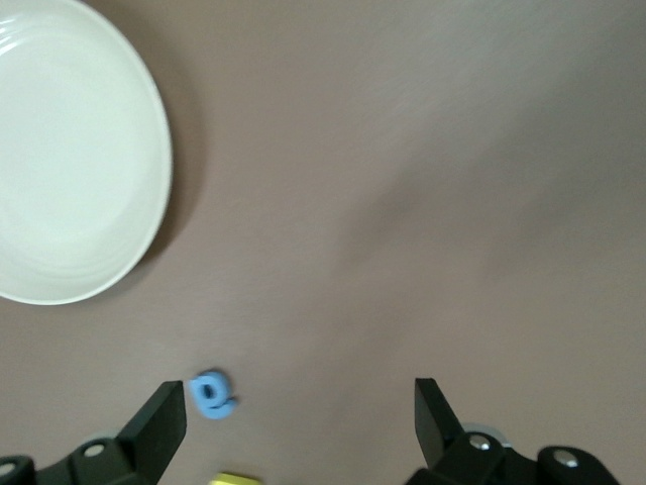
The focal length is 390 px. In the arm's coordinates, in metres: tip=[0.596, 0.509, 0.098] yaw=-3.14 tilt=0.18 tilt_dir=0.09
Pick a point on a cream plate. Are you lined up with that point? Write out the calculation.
Cream plate: pixel (86, 161)
Where the gripper would land: (334, 314)
Error right in the picture ≈ -0.170 m
Error up in the picture ≈ 0.104 m
Picture right, in the arm's axes = (cos(yaw), sin(yaw)) = (cos(-3.14), sin(-3.14)) = (-1.000, -0.002)
Picture up, in the arm's axes = (-sin(yaw), cos(yaw)) = (0.002, -1.000)
Move = error right × picture right + error up × picture up = -0.170 × (-1.000, -0.002) + 0.104 × (0.002, -1.000) = (0.170, -0.104) m
New position = tip + move = (0.596, 0.509) + (0.170, -0.104) = (0.766, 0.405) m
Distance to move = √(0.170² + (-0.104)²) = 0.199 m
Lined up (within 0.02 m)? 0.199 ≥ 0.02, so no
